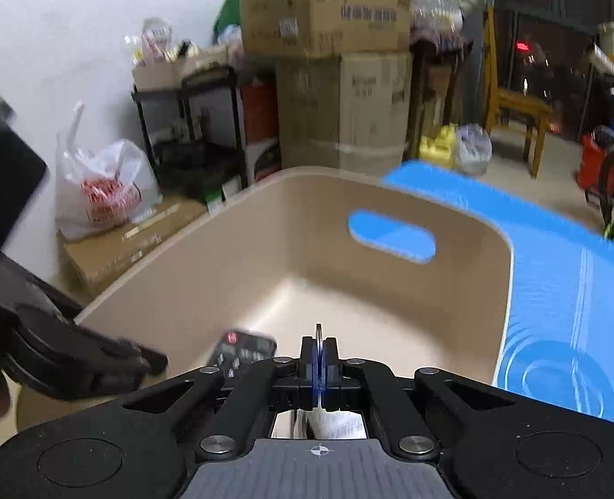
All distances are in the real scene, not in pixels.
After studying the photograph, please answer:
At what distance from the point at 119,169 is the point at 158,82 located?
270mm

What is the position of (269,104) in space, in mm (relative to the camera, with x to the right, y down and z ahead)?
(-122, -461, 1004)

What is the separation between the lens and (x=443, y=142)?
137.7 centimetres

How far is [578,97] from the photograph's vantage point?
1.965 meters

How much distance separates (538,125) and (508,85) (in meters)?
1.219

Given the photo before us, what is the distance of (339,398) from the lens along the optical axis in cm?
9.0

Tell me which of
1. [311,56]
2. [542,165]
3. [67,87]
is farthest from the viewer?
[542,165]

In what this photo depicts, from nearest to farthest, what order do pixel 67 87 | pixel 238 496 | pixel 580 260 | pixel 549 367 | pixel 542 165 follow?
pixel 238 496, pixel 549 367, pixel 580 260, pixel 67 87, pixel 542 165

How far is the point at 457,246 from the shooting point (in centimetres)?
25.0

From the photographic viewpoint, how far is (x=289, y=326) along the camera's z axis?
0.307 metres

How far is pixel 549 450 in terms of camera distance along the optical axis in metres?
0.043

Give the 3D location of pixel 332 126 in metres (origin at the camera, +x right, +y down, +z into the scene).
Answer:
(0.069, -0.340, 0.888)

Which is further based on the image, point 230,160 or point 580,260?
point 230,160

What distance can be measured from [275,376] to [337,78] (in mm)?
853

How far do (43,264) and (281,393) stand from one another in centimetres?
123.6

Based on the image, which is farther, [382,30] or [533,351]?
[382,30]

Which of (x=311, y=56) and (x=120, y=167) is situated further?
(x=120, y=167)

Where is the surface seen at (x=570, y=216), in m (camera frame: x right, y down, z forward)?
(1.292, -0.187, 1.289)

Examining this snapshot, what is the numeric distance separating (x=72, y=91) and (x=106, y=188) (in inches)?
15.62

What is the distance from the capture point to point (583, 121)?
2.027 metres

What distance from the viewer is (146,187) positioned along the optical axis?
944mm

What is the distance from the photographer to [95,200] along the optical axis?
0.803m

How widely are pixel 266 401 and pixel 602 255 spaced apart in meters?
0.545
